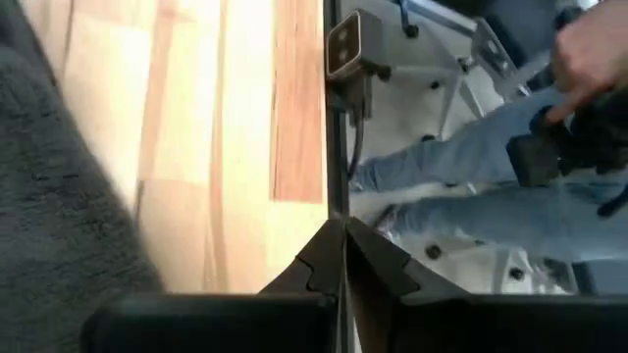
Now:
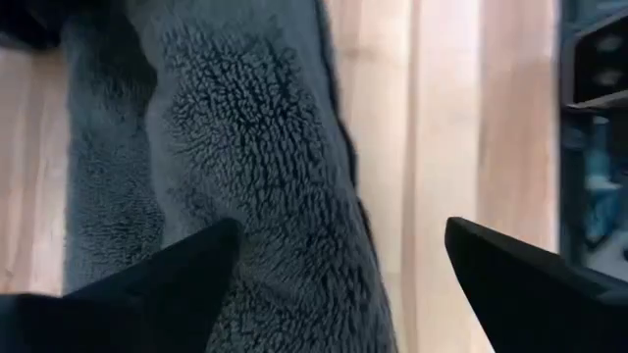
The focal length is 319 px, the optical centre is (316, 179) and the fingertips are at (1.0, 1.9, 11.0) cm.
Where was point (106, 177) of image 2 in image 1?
out of view
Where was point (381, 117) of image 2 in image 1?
[194, 64]
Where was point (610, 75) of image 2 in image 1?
[344, 53]
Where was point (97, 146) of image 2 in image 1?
out of view
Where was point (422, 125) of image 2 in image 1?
[228, 76]
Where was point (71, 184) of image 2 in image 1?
out of view
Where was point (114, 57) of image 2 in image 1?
out of view
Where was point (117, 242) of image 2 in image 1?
out of view
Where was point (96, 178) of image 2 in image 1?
out of view
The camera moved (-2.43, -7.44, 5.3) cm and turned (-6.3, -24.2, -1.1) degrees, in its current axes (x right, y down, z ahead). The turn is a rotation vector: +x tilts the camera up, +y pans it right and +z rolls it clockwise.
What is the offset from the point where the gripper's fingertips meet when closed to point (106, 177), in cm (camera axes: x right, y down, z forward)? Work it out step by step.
Match in image 1: out of view, so can't triangulate
Estimated depth ≈ 15.2 cm
Right of the camera = (x - centre x) * depth / focal length = (106 - 316) * 15.2 / 319 = -10.0 cm
Down from the camera = (y - centre y) * depth / focal length = (177 - 179) * 15.2 / 319 = -0.1 cm
From the fingertips = (right, down, depth) - fingertips = (-10.0, -0.1, 15.2) - (1.0, 1.9, 11.0) = (-11.0, -2.0, 4.2) cm
Between the fingers? no
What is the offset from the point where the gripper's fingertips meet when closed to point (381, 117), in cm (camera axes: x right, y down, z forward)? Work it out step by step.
Match in image 1: (194, 64)
Lens distortion: small
With the camera's turn undone = (194, 64) rotated by (6.3, 24.2, 1.1) degrees = (335, 30)
Parallax in y = 30 - 117 = -87 px
Pixels from centre = 30 - 179 = -149 px
Depth = (focal length * move down - pixels from centre * move ahead) / parallax = (319 * (-7.44) - (-149) * 5.3) / (-87) = (-2373.36 - (-789.7)) / (-87) = -1583.66 / (-87) = 18.2 cm
Right of the camera = (x - centre x) * depth / focal length = (381 - 316) * 18.2 / 319 = 3.7 cm
Down from the camera = (y - centre y) * depth / focal length = (117 - 179) * 18.2 / 319 = -3.5 cm
From the fingertips = (right, down, depth) - fingertips = (3.7, -3.5, 18.2) - (1.0, 1.9, 11.0) = (2.7, -5.4, 7.2) cm
Between the fingers? no
